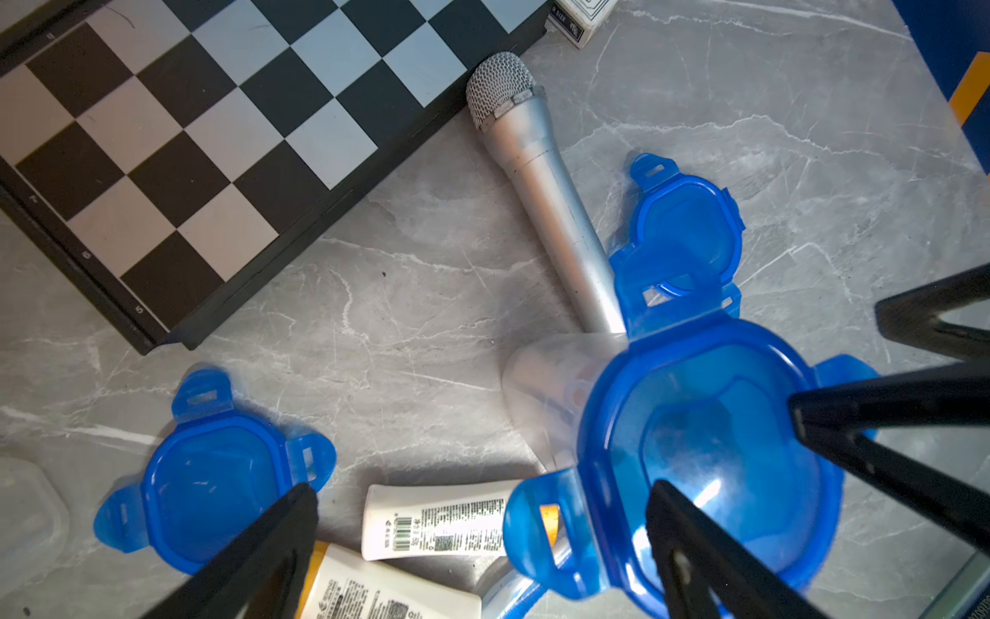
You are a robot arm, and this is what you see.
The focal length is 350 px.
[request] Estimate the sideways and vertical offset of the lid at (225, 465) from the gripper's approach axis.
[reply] Aligning the claw with the lid at (225, 465) in the gripper's own frame takes 15 centimetres left and 8 centimetres down.
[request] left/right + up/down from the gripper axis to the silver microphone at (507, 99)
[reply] Move the gripper 1 centimetre right and 10 centimetres up.
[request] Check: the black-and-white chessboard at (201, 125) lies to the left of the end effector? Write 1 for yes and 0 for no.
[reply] 1
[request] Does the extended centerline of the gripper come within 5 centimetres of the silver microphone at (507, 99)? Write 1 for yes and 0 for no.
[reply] 0
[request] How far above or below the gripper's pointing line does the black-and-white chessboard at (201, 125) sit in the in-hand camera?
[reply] It's 8 centimetres up.
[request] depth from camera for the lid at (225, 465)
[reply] Close to 20 centimetres.
